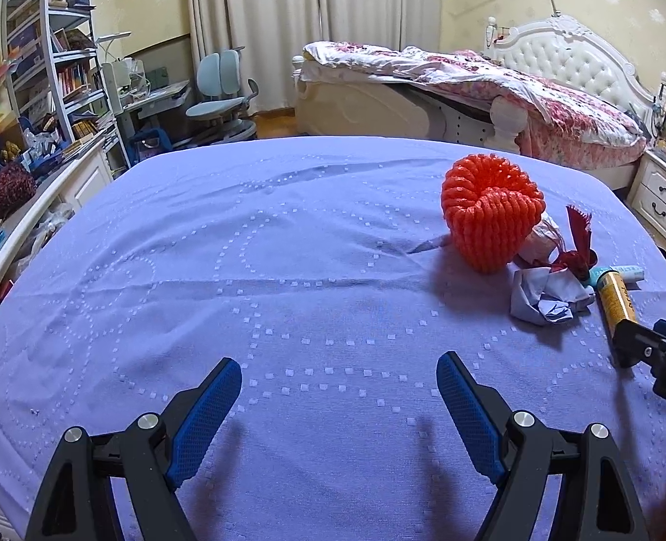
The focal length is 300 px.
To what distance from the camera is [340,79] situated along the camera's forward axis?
119.3 centimetres

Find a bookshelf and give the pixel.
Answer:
(54,54)

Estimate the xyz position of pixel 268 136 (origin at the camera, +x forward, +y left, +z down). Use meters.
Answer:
(2.135, 0.506, -1.057)

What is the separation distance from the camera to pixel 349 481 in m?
0.10

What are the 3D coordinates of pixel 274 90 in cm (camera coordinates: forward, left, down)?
(235.8, 54.9, -168.7)

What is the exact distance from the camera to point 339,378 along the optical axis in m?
0.14

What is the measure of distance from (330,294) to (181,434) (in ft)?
0.40

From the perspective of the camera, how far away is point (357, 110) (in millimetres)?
1235

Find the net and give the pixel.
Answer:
[491,214]

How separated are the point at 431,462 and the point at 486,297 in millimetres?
106

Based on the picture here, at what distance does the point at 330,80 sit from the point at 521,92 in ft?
3.73

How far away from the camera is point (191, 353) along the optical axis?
5.80 inches

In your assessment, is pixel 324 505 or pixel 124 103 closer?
pixel 324 505

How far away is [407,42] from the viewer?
2.34 meters

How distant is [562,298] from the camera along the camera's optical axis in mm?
141

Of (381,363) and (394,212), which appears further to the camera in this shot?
(394,212)

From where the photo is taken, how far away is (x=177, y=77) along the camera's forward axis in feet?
6.35

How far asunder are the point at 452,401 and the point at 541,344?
0.09 m

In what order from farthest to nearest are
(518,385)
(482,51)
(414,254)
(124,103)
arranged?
(482,51) > (124,103) > (414,254) > (518,385)
